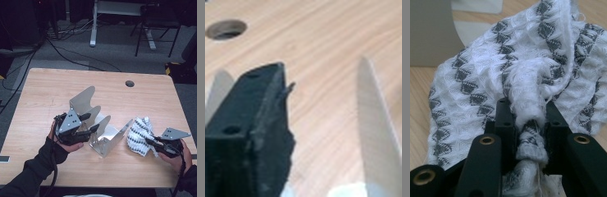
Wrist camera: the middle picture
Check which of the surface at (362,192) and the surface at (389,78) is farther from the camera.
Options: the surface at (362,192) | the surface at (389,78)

the surface at (389,78)

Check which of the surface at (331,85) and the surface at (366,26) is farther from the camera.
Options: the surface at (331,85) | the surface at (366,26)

the surface at (366,26)

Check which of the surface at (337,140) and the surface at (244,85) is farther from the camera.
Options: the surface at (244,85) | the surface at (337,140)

the surface at (337,140)

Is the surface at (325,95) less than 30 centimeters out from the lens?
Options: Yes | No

No

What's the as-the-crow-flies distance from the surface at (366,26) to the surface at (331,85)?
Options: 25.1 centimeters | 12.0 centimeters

12.0 centimeters

